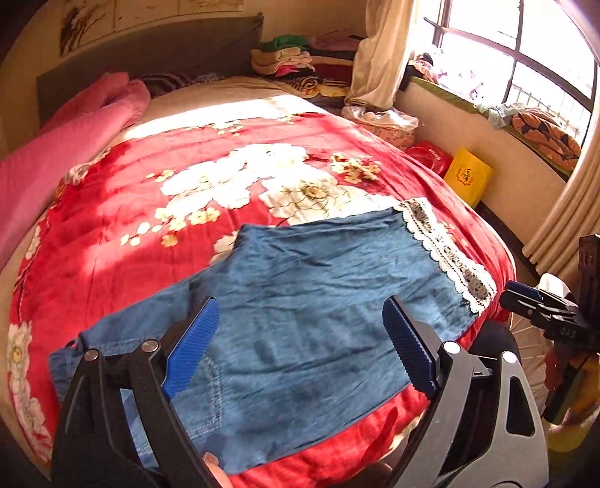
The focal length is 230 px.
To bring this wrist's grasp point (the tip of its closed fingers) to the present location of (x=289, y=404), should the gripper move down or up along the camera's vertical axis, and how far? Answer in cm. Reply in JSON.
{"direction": "down", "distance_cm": 10.3}

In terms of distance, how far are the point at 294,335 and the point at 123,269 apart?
227mm

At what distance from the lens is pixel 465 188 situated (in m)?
1.156

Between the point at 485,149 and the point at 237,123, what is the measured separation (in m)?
1.525

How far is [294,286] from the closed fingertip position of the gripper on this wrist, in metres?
0.102

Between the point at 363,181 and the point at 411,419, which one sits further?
the point at 363,181

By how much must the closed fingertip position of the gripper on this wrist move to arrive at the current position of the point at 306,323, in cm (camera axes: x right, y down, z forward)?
(0.7, 4.4, 7.8)

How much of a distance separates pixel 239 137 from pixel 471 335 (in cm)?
61.5

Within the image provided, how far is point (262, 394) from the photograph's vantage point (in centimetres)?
16.1

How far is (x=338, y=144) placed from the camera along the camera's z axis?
0.522m

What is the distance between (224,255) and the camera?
0.267 meters

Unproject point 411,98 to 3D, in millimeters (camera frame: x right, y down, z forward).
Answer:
(920, -1154, 1475)

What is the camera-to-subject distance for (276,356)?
0.185 metres

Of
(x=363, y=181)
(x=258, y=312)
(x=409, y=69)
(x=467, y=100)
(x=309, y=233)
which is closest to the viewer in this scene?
(x=258, y=312)

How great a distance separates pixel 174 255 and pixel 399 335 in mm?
262

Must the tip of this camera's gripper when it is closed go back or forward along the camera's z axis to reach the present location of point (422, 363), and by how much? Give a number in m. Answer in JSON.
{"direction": "back", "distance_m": 0.066}

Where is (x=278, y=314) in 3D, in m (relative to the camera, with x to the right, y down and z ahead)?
(-0.020, 0.070, 0.210)

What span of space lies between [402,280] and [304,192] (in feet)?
0.679

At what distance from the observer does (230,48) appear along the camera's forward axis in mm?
1379

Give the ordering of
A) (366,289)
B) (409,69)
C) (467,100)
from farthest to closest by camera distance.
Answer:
(409,69), (467,100), (366,289)

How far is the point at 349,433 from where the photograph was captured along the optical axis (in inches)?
5.84

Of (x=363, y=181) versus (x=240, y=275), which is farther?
(x=363, y=181)

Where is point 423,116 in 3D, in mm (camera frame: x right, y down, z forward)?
(974, -972, 1440)

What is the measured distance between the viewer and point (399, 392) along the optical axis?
172 millimetres

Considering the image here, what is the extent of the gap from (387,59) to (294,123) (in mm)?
1369

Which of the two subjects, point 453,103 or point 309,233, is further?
point 453,103

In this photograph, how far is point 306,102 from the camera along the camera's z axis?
0.896 metres
